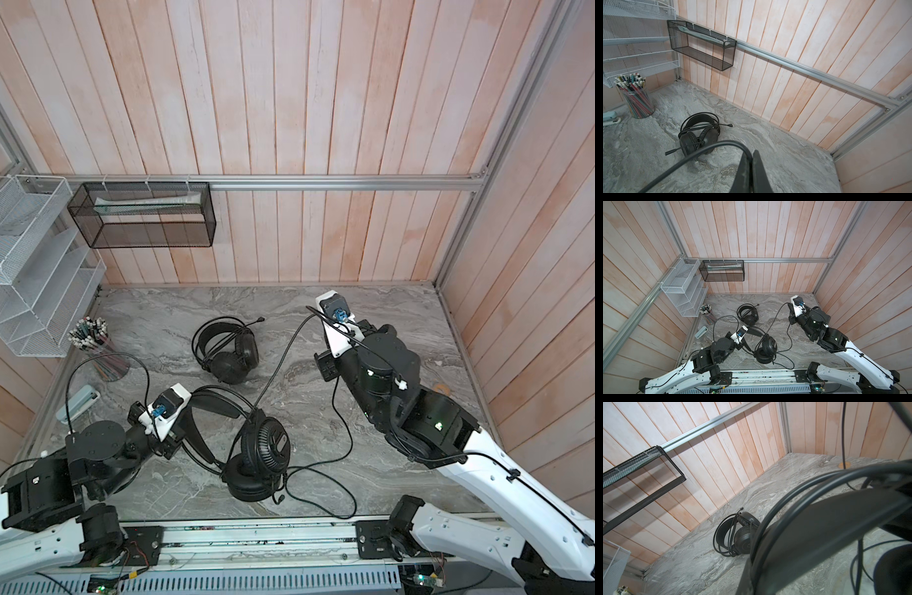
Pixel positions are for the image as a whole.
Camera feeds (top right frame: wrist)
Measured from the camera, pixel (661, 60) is 0.70 metres away.
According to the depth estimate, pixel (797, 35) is 0.49 metres from the camera.
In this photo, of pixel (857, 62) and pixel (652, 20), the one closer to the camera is pixel (857, 62).
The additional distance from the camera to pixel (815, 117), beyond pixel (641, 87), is 0.15 metres.
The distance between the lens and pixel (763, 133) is 0.63 metres.
